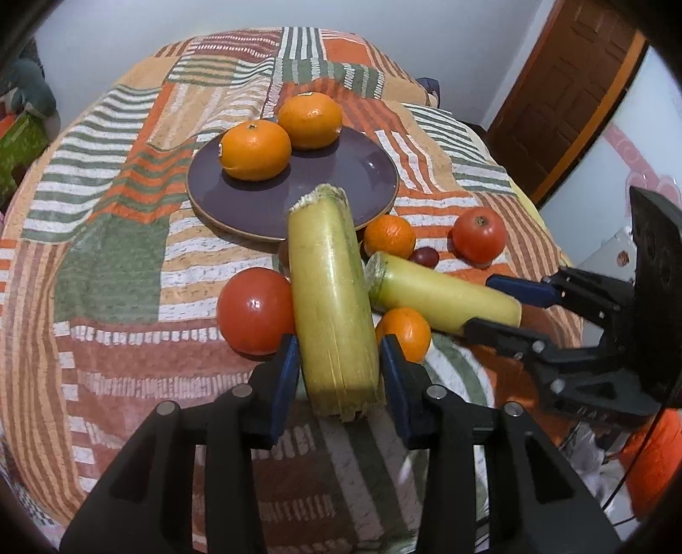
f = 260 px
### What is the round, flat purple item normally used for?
Holding or serving food

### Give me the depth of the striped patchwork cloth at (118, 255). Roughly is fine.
0.15 meters

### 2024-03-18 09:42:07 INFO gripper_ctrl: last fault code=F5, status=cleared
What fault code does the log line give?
The log line gives the fault code F5.

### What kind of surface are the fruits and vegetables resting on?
They are on a surface covered with a multicoloured cloth, with one plate set on top of it.

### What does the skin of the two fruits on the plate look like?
They have bright orange, slightly shiny skin.

